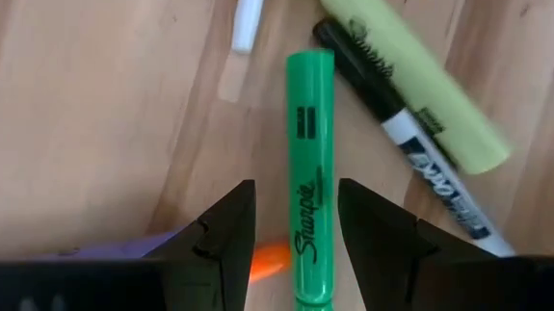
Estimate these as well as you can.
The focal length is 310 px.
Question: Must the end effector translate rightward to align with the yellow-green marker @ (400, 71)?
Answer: yes

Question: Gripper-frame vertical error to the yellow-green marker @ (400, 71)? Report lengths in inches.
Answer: 1.5 up

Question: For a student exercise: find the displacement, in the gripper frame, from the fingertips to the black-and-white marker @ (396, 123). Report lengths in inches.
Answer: 1.5 right, 0.7 up, 0.7 forward

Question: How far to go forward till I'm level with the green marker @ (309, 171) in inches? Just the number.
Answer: 0.2

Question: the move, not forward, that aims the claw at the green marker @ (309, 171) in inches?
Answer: 0.1 right, 0.2 up

